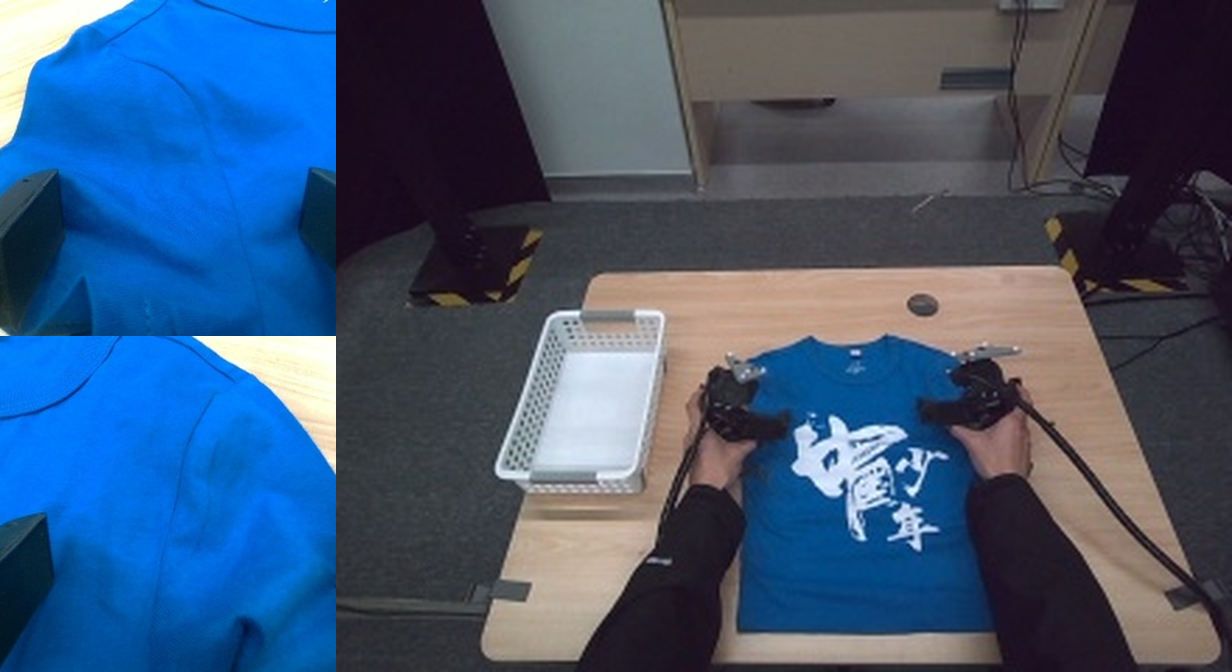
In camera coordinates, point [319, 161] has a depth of four inches.
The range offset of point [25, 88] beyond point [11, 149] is one inch.
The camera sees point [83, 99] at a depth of four inches.
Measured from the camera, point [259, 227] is four inches away.
